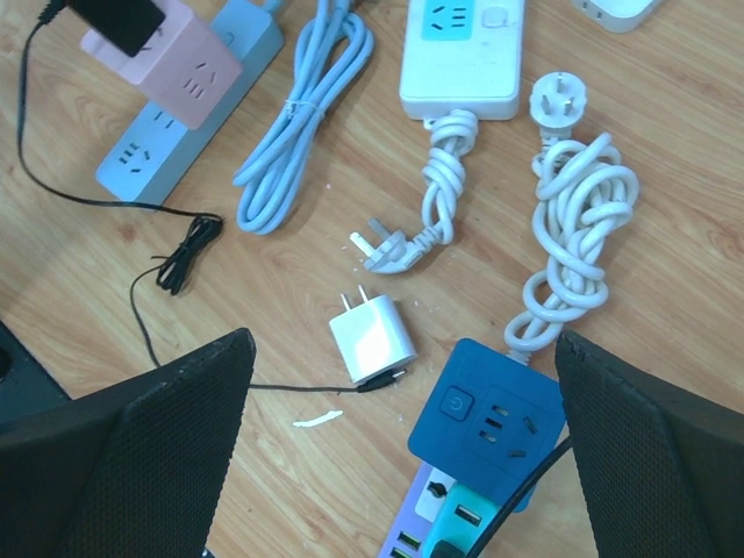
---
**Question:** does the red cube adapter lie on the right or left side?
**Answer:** left

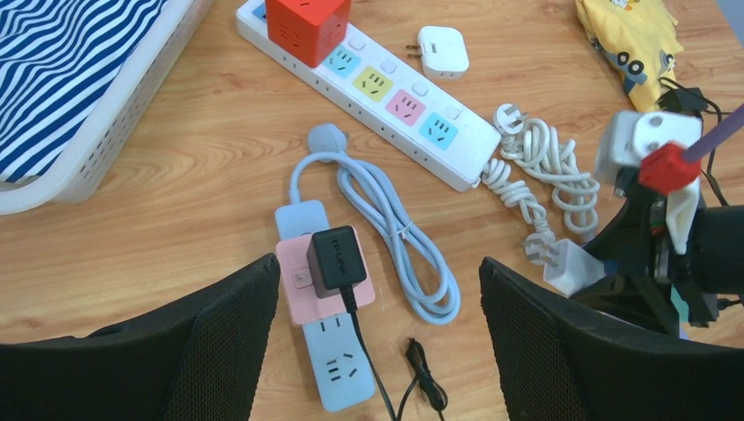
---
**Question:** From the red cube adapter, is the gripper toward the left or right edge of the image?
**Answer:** left

